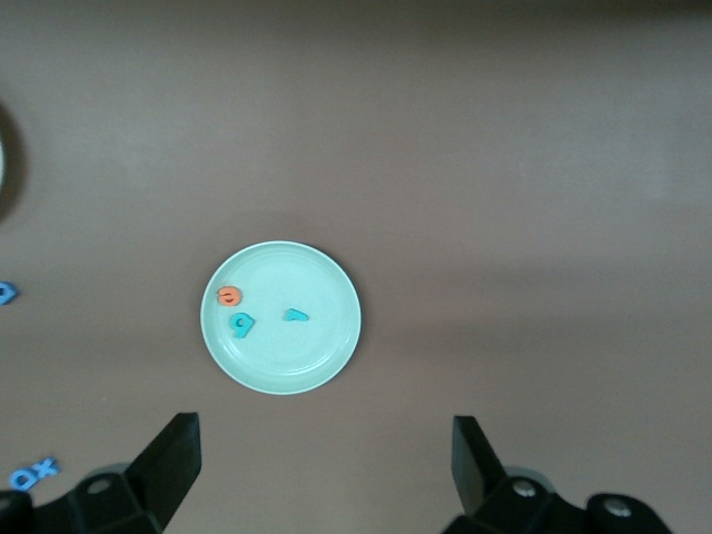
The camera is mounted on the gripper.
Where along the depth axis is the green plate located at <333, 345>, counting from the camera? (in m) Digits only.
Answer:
0.562
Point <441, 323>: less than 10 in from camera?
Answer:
nope
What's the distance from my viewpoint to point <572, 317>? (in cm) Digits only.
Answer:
57.8
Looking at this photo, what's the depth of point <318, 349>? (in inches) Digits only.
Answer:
22.3
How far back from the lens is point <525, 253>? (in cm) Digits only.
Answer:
56.1
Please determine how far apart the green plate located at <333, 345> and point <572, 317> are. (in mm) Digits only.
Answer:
324
